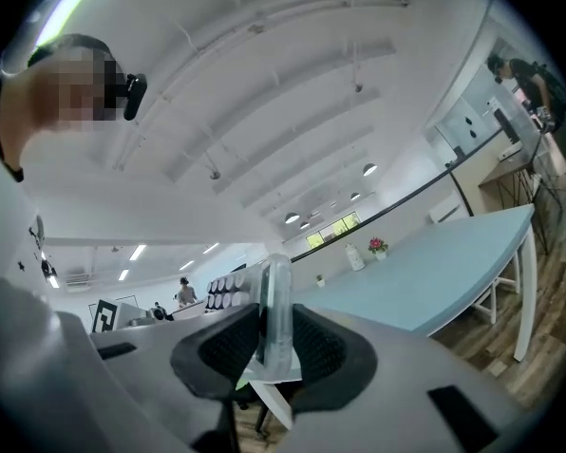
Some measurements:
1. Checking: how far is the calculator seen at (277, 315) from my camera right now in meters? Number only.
0.09
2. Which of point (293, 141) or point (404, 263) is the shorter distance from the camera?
point (404, 263)
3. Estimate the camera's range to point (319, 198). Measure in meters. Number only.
6.73
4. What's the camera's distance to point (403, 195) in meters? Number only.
4.40
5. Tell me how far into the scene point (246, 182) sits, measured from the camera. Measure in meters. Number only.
4.09
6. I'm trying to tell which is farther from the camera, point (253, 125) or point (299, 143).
point (299, 143)
